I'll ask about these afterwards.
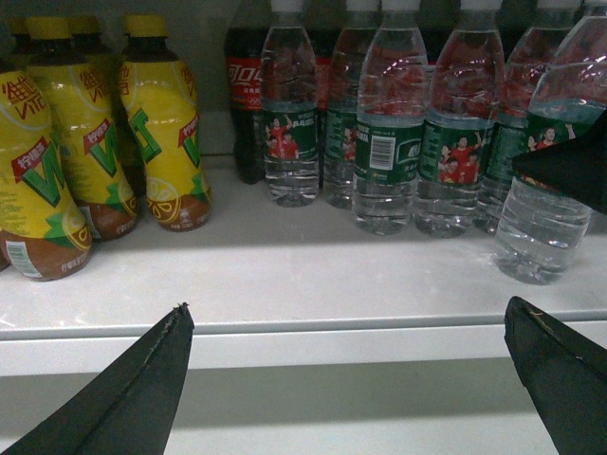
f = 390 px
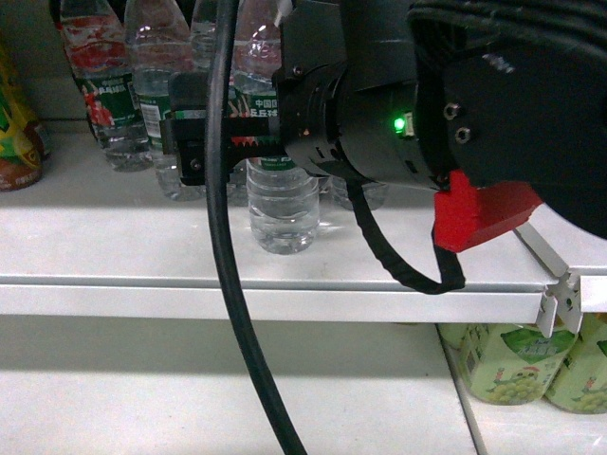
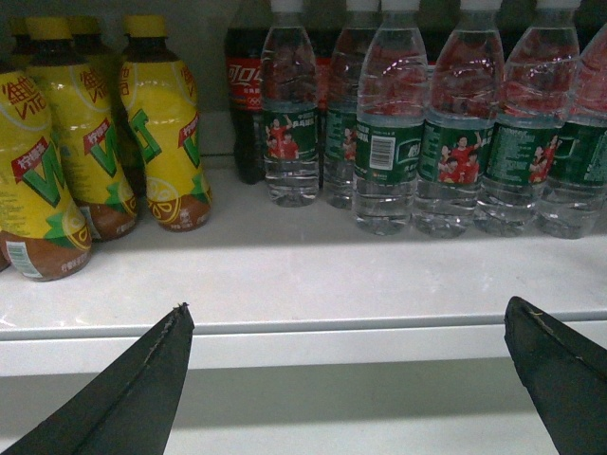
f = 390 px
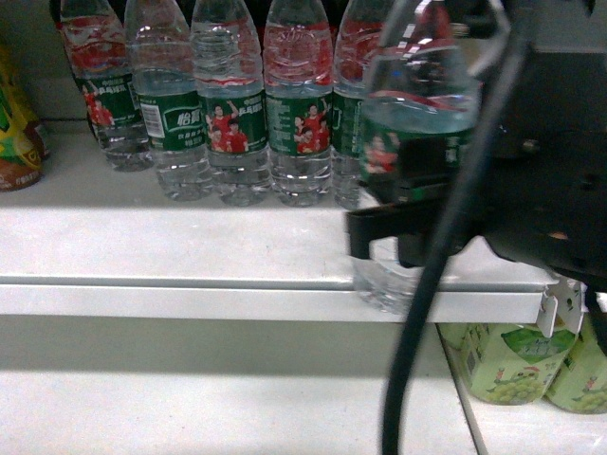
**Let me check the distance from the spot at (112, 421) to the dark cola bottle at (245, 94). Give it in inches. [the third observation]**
17.0 inches

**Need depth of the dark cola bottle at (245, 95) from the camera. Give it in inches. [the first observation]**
17.6 inches

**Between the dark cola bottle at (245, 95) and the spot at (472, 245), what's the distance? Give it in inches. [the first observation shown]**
12.0 inches

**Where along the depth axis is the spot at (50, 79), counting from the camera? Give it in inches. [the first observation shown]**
12.1 inches

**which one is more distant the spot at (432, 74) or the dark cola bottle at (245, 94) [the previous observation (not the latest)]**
the dark cola bottle at (245, 94)

